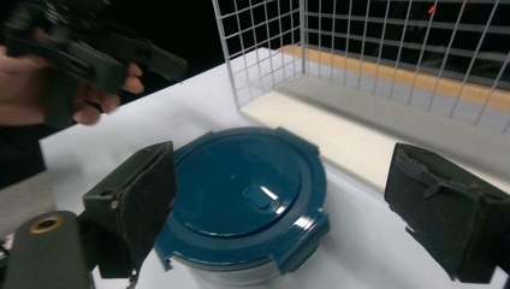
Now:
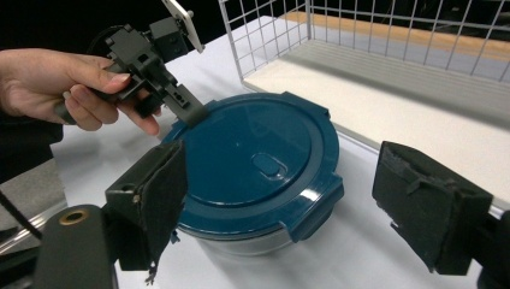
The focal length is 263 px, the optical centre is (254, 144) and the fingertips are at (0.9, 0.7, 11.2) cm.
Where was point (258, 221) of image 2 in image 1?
[248, 253]
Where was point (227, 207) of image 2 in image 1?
[220, 238]
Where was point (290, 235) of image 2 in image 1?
[278, 267]
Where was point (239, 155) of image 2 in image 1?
[233, 188]
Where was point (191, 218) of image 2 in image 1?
[184, 247]
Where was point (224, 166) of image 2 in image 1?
[218, 197]
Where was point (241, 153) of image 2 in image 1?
[234, 185]
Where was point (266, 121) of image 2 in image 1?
[260, 153]
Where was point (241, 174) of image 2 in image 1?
[234, 205]
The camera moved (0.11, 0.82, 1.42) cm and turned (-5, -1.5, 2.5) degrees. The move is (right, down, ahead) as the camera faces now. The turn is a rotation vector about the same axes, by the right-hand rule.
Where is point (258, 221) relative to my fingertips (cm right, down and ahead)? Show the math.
In image 1: (248, 253)
Lens distortion: small
With the camera's turn undone = (248, 253) rotated by (5, 1.5, -2.5) degrees = (259, 227)
Parallax in y = 227 - 221 = 6 px, too small to triangulate
Depth ≈ 15.4 cm
Right of the camera = (x - centre x) · depth / focal length = (258 - 254) · 15.4 / 263 = 0.2 cm
Down from the camera = (y - centre y) · depth / focal length = (221 - 144) · 15.4 / 263 = 4.5 cm
Offset = (right, down, depth) - fingertips = (0.2, 4.5, 15.4) - (0.9, 0.7, 11.2) = (-0.7, 3.8, 4.2) cm
Between the fingers? no
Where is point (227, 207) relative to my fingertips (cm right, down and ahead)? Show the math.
In image 1: (220, 238)
Lens distortion: small
With the camera's turn undone = (220, 238) rotated by (5, 1.5, -2.5) degrees = (231, 214)
Parallax in y = 214 - 207 = 7 px, too small to triangulate
Depth ≈ 16.5 cm
Right of the camera = (x - centre x) · depth / focal length = (227 - 254) · 16.5 / 263 = -1.7 cm
Down from the camera = (y - centre y) · depth / focal length = (207 - 144) · 16.5 / 263 = 4.0 cm
Offset = (right, down, depth) - fingertips = (-1.7, 4.0, 16.5) - (0.9, 0.7, 11.2) = (-2.6, 3.3, 5.3) cm
Between the fingers? no
